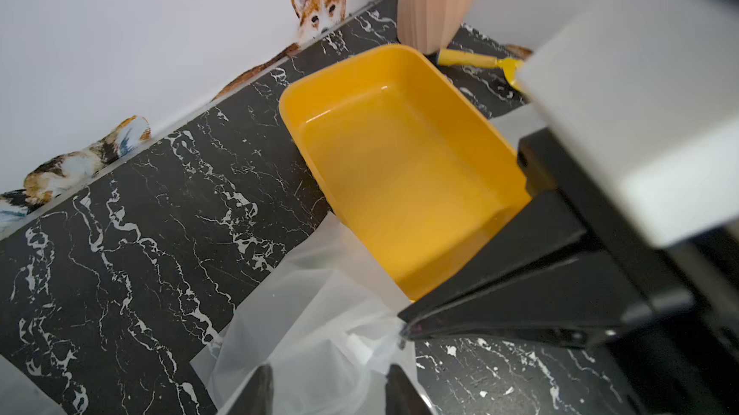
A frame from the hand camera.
Give me the depth of the yellow tray at (412, 164). [cm]
Roughly 44.5 cm.
How far should you strafe to line up with the yellow tray at (412, 164) (cm)?
Approximately 12.7 cm to the right.
